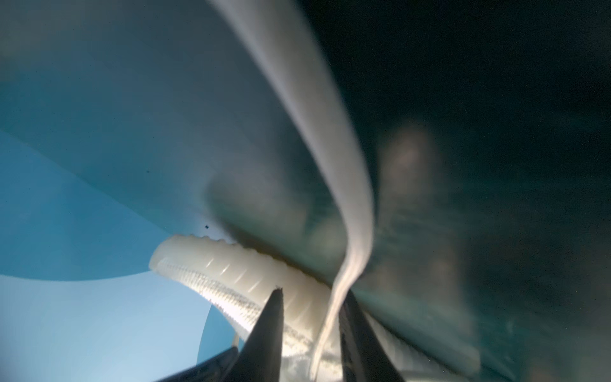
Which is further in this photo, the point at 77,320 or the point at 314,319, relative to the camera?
the point at 77,320

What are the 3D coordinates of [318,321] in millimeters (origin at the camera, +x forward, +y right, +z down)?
(103, 5, 66)

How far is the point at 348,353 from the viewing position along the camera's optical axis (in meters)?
0.062

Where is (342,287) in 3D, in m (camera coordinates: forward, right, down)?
(0.087, 0.014, 0.043)

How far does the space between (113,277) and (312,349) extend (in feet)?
2.051

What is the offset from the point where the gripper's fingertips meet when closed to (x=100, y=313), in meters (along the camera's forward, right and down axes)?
(0.390, -0.469, 0.243)

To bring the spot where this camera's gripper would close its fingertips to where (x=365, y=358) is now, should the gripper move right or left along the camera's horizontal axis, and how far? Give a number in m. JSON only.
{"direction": "right", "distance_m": 0.016}

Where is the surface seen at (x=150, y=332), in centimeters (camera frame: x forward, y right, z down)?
(54.3, -40.2, 37.4)

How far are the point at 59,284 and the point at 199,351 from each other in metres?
0.376

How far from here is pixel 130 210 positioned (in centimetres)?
51.5

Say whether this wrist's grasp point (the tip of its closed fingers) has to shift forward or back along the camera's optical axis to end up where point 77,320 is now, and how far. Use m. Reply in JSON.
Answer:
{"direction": "forward", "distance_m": 0.366}

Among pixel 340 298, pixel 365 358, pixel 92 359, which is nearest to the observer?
pixel 365 358

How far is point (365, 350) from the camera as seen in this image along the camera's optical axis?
0.060 metres

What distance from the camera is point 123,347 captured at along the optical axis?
19.95 inches

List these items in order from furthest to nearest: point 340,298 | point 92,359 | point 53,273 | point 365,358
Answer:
point 92,359 → point 53,273 → point 340,298 → point 365,358

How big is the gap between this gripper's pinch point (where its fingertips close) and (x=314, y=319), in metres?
0.018

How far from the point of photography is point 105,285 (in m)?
0.491

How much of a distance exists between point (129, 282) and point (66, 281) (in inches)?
4.15

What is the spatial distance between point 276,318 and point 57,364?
0.688 metres

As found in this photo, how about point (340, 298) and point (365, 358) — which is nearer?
point (365, 358)

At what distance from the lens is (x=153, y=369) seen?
54.3 centimetres

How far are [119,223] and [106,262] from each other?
86 mm

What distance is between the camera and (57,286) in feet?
1.455

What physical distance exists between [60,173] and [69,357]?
0.357 m

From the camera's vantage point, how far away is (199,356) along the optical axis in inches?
24.38

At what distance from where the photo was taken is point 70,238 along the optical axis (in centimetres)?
45.7
